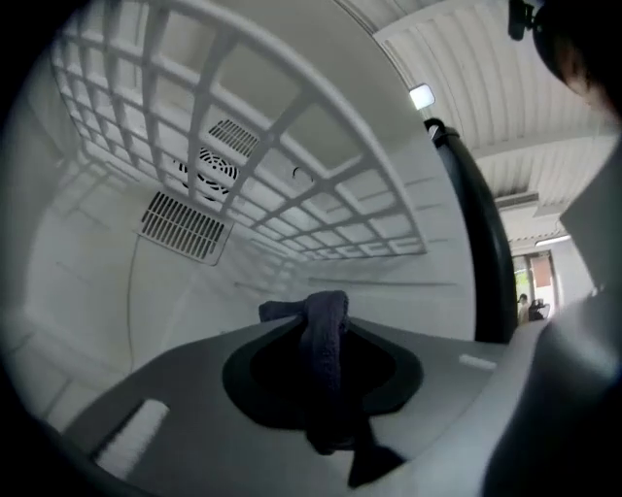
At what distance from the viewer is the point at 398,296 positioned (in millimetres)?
118

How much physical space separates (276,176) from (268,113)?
0.11 m

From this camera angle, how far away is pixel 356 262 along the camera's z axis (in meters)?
0.16

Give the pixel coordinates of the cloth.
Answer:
[326,349]

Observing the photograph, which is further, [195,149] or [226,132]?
[226,132]

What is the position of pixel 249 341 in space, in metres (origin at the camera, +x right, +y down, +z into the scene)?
(-0.033, 0.048, 0.063)

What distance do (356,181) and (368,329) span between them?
0.704 feet

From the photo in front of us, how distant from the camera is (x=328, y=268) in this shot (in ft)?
0.62

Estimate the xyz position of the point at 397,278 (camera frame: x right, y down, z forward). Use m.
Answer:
(0.078, 0.030, 0.126)

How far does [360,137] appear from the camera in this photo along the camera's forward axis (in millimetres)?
47

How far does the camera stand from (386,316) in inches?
4.67

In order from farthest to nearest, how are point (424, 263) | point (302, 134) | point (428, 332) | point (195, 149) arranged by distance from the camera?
point (302, 134) > point (424, 263) > point (428, 332) > point (195, 149)

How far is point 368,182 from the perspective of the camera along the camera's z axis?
0.20 m

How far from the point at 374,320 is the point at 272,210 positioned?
5.29 inches

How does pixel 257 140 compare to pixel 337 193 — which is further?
pixel 257 140

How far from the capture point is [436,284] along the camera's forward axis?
10.0cm

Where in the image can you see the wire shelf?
(273, 165)

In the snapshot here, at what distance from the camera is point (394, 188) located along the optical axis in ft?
0.22

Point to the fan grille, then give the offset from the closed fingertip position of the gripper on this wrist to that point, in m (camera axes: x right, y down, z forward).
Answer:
(217,165), offset (-0.125, -0.151, 0.035)

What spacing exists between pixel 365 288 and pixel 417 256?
0.195 ft
